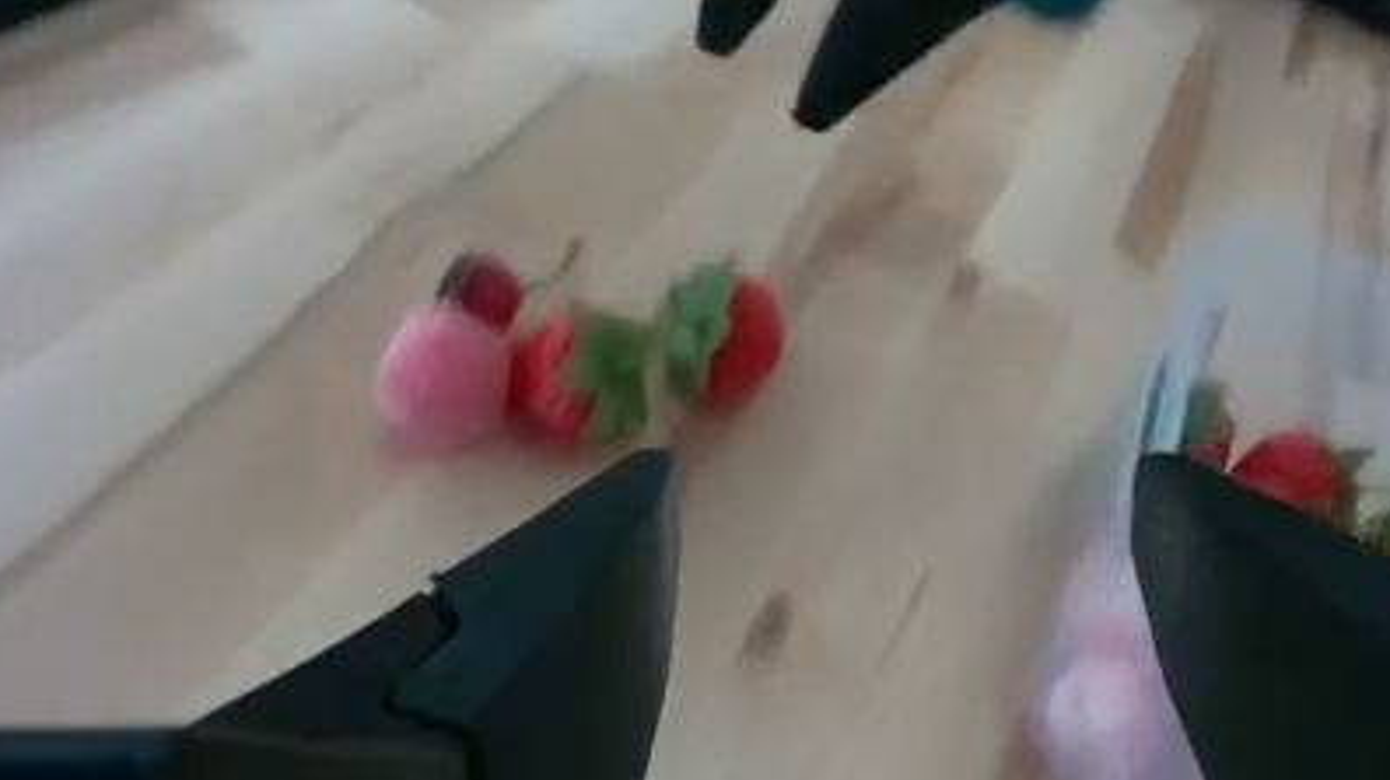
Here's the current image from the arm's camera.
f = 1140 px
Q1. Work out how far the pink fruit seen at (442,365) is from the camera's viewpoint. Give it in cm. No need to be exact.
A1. About 26cm.

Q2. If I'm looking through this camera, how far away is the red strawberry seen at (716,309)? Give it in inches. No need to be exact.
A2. About 12in.

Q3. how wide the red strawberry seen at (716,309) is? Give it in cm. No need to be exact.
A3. About 3cm.

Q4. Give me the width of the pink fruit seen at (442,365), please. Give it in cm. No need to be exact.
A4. About 3cm.

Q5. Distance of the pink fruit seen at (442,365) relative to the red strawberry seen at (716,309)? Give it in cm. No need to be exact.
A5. About 7cm.

